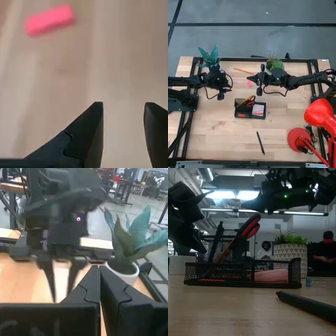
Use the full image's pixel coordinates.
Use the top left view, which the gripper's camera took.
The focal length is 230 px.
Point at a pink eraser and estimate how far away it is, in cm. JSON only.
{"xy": [48, 19], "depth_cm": 23.3}
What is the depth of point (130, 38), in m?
0.221
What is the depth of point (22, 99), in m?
0.199
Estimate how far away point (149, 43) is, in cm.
21.7
